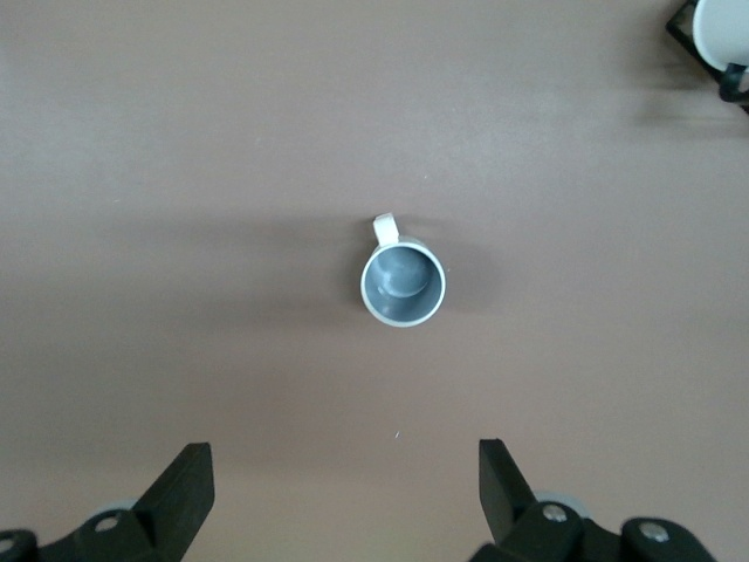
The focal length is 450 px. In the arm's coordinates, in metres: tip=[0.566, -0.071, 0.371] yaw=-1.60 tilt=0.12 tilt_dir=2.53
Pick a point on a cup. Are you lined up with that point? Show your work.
Cup: pixel (404, 275)
Where the gripper would land: (385, 266)
Offset right in the picture ~ 0.021 m
Offset up in the picture ~ -0.010 m
Picture right, in the arm's axes = (cos(yaw), sin(yaw)) = (cos(-1.60), sin(-1.60)) = (-0.029, -1.000)
Picture up, in the arm's axes = (-sin(yaw), cos(yaw)) = (1.000, -0.029)
Move = offset right * picture right + offset up * picture up = 0.021 * (-0.029, -1.000) + (-0.010) * (1.000, -0.029) = (-0.011, -0.021) m
New position = tip + move = (0.566, -0.071) + (-0.011, -0.021) = (0.555, -0.092) m
Length of the move = sqrt((-0.011)**2 + (-0.021)**2) = 0.024 m
Lined up (within 0.02 m)? 0.024 >= 0.02, so no
